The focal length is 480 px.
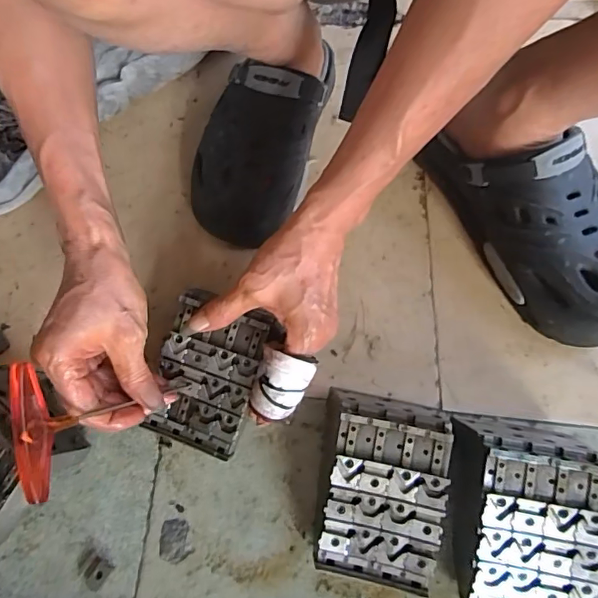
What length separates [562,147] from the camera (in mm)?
415

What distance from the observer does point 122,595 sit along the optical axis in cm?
35.7

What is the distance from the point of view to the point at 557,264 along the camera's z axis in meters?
0.426

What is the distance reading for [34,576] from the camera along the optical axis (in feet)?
1.165

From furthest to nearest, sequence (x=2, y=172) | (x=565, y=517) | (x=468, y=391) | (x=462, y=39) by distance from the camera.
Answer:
(x=2, y=172) → (x=468, y=391) → (x=565, y=517) → (x=462, y=39)

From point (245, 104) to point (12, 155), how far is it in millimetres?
283

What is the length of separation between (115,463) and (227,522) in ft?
0.346

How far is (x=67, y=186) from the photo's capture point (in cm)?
31.1

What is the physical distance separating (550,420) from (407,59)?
31.7cm

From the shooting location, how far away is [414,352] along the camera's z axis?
45.2 centimetres

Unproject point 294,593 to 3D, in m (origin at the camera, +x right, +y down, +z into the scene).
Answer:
(-0.007, 0.219, 0.370)

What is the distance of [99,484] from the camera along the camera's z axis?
1.267 feet

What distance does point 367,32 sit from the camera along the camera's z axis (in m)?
0.396

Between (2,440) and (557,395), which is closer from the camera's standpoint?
(2,440)

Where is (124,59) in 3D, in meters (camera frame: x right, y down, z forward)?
(-0.204, -0.280, 0.523)

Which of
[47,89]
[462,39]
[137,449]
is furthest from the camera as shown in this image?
[137,449]

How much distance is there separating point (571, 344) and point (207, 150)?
1.226ft

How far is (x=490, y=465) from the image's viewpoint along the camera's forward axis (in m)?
0.362

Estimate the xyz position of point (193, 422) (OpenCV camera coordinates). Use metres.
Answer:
(-0.088, 0.099, 0.384)

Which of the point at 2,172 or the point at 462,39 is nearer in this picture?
the point at 462,39

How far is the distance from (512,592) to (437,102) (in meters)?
0.329

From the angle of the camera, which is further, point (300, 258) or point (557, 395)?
point (557, 395)

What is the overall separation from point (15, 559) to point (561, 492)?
0.407 metres
